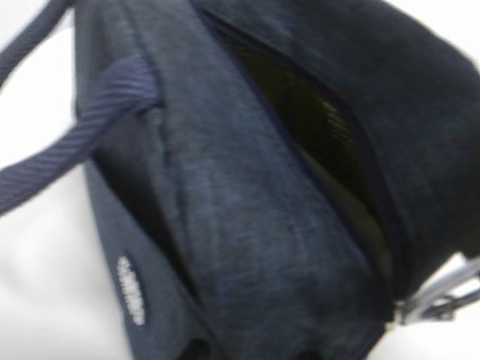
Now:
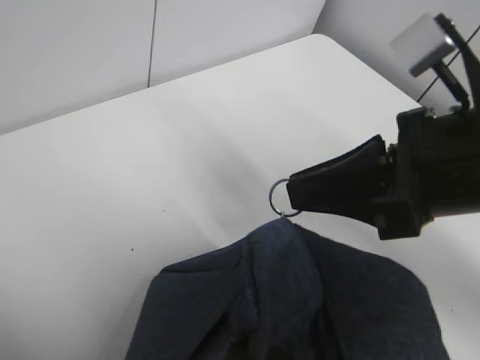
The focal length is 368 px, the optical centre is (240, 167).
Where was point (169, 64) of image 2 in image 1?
out of view
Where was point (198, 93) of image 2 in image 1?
out of view
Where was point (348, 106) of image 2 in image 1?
out of view
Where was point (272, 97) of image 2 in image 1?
out of view
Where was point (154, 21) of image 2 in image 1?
out of view
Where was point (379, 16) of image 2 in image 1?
out of view
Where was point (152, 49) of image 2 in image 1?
out of view
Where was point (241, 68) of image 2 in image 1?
out of view
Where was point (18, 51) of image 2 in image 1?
out of view
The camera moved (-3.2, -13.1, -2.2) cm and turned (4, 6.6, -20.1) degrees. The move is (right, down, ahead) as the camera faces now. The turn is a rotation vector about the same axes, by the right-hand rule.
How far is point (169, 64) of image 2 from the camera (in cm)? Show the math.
Match in image 1: out of view, so can't triangulate
Depth ≈ 51.8 cm
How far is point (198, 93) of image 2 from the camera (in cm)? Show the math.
Match in image 1: out of view, so can't triangulate
Depth ≈ 49.2 cm
